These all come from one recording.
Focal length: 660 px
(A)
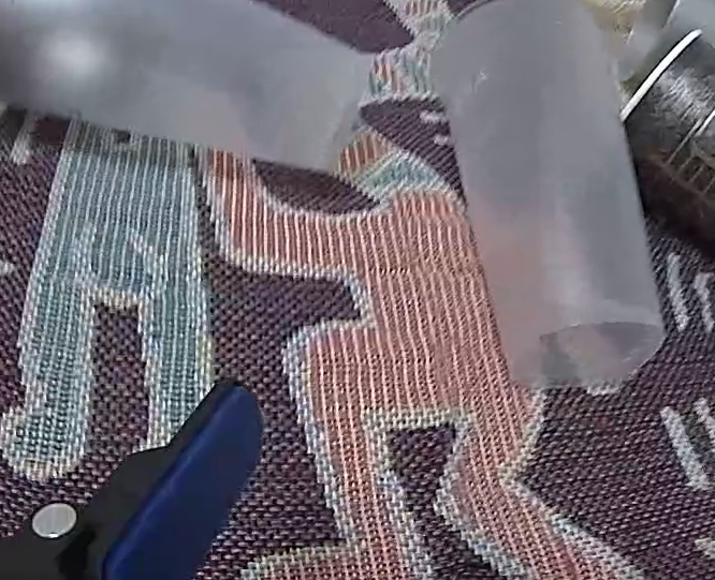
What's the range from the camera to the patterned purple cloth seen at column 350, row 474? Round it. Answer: It's roughly 20 centimeters from the lens.
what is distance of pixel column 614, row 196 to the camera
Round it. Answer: The camera is 22 centimeters from pixel column 614, row 196.
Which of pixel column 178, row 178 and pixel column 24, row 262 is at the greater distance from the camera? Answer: Farther: pixel column 178, row 178
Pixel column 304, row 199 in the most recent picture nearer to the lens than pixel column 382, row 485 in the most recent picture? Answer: no
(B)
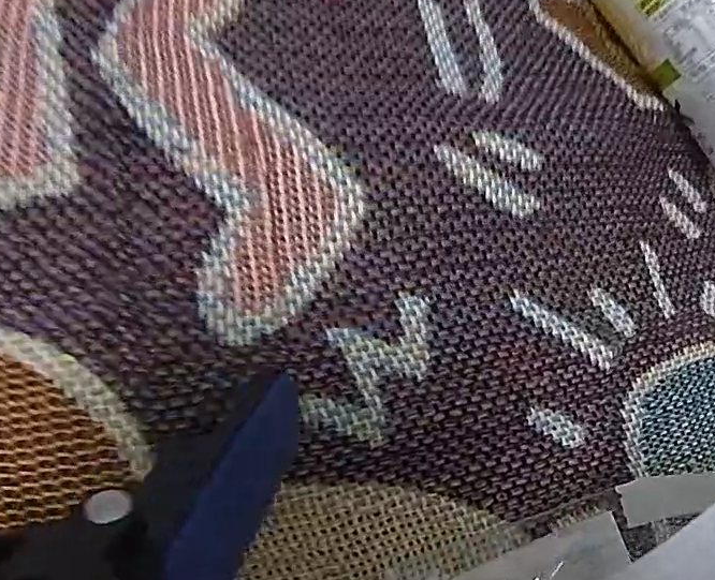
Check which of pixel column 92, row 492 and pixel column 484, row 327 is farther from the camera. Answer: That would be pixel column 484, row 327.
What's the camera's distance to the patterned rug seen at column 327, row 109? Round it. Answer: 16 centimeters, roughly.
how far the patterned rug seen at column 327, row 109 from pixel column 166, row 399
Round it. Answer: 8 centimeters
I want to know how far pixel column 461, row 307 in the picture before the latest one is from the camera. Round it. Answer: 25 centimeters from the camera.
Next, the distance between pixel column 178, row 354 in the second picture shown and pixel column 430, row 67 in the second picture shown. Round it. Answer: roughly 11 centimeters
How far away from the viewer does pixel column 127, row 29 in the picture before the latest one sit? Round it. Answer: Its depth is about 23 centimeters.
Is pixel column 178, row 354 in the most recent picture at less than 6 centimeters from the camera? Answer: no
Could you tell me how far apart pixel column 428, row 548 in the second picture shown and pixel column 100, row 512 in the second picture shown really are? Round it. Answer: Looks like 8 centimeters.
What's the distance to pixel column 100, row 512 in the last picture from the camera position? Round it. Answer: 8 centimeters or so.
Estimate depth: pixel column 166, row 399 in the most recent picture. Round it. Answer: That's 13 centimeters.
